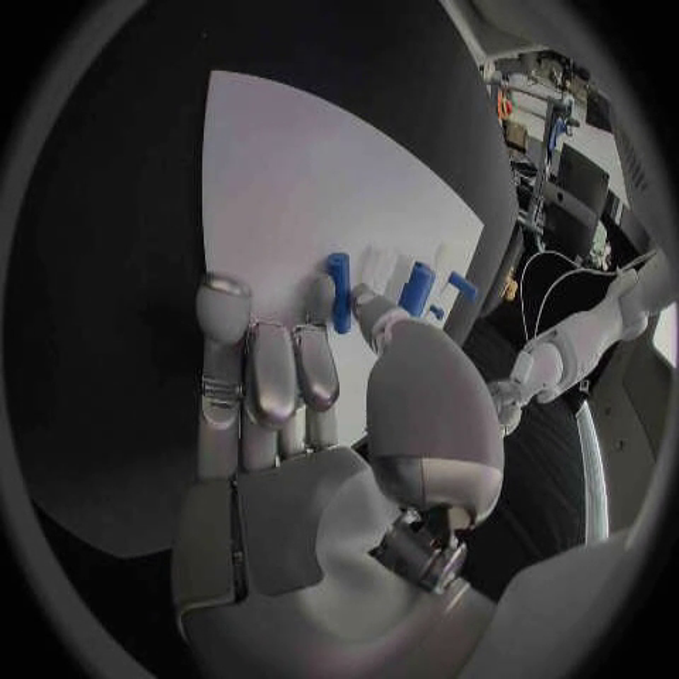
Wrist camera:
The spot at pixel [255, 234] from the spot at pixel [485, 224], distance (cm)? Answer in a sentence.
The spot at pixel [255, 234] and the spot at pixel [485, 224] are 38.4cm apart.
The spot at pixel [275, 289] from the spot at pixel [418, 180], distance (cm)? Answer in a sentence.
The spot at pixel [275, 289] and the spot at pixel [418, 180] are 13.1cm apart.
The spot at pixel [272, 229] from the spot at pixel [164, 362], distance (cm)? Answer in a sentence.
The spot at pixel [272, 229] and the spot at pixel [164, 362] are 9.0cm apart.
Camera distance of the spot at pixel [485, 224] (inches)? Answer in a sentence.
The distance between the lens and the spot at pixel [485, 224] is 10.2in.
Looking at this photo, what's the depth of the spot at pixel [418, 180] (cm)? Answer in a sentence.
From where the picture was taken, the spot at pixel [418, 180] is about 12.6cm away.
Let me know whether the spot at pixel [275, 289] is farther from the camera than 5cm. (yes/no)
yes
